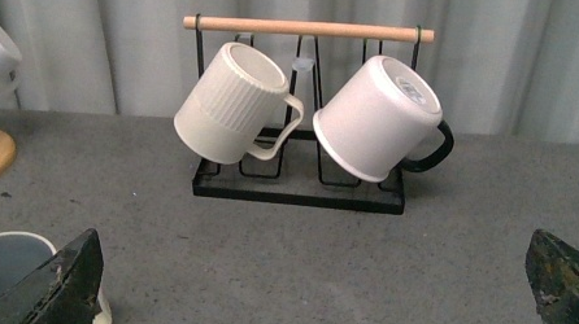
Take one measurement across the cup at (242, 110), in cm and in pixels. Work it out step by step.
Actual size: about 11.5 cm
Edges: (209, 160), (274, 63)
Size in the image = sqrt((274 - 209)^2 + (160 - 63)^2) = 117 px
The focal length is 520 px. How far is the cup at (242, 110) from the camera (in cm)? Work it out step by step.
Depth = focal length * actual size / size in the image = 520 * 11.5 / 117 = 51.1 cm
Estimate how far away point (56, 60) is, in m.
0.672
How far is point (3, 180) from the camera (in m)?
0.584
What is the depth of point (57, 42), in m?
0.657
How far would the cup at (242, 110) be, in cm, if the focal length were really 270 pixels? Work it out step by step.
Depth = focal length * actual size / size in the image = 270 * 11.5 / 117 = 26.5 cm
